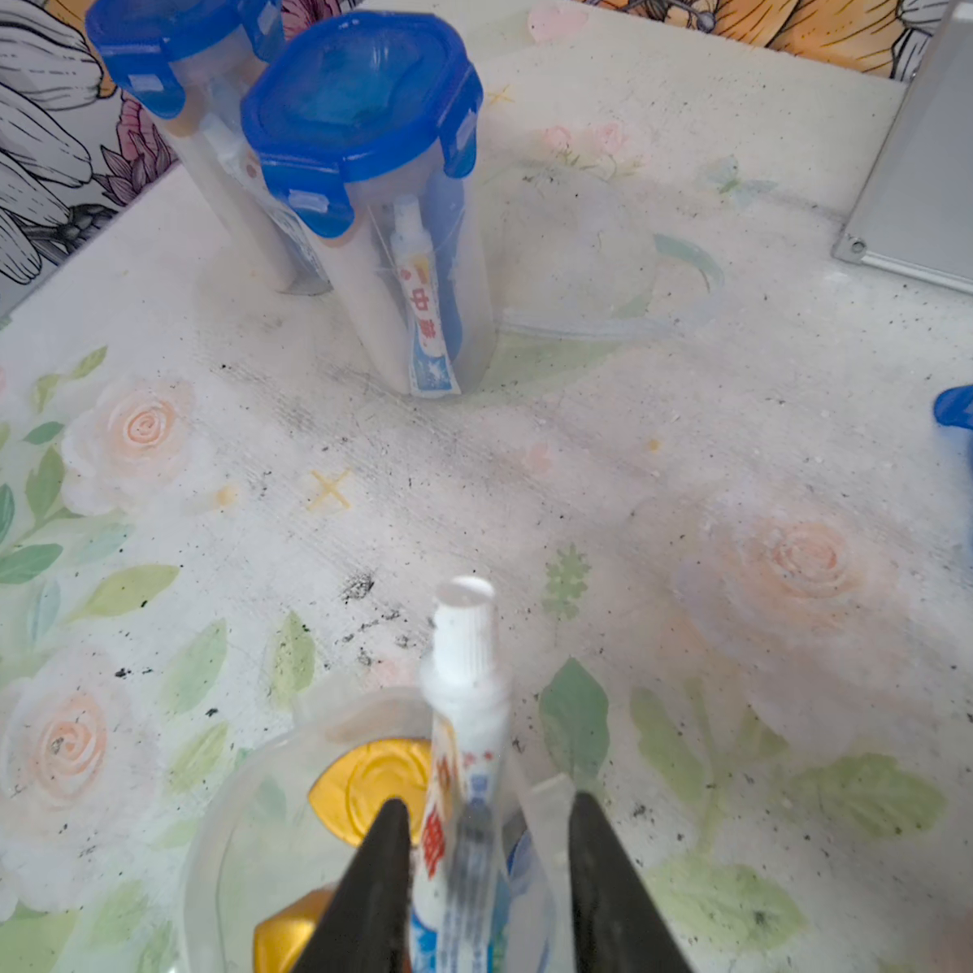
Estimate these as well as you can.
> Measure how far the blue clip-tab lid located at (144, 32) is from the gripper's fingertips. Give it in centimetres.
30.6 cm, roughly.
